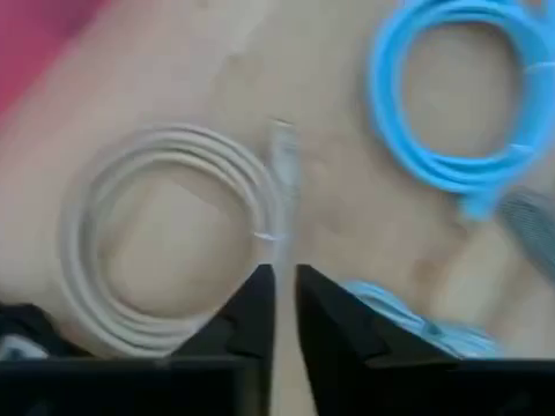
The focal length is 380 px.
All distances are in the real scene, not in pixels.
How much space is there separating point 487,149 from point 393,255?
0.10m

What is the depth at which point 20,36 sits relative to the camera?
0.22 metres

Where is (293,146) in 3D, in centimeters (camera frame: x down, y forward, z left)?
(-4.0, 24.8, -1.0)

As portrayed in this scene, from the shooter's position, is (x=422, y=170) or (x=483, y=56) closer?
(x=422, y=170)

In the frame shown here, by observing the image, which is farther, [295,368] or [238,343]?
[295,368]

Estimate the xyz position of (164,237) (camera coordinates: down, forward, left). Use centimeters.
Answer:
(1.9, 23.4, 7.2)

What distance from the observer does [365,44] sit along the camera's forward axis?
256mm

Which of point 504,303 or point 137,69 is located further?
point 504,303

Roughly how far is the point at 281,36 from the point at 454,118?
131 mm

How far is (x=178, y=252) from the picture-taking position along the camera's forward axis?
23.5cm

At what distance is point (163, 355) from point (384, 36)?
24.5cm

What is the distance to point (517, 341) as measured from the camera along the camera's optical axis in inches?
10.88

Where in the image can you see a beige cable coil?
[169,231]

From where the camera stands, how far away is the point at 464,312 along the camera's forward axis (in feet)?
0.88

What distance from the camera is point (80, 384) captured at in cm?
3.4

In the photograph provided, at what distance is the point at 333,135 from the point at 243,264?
103mm

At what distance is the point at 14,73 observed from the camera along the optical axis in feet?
0.70

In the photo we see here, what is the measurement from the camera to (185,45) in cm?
23.6
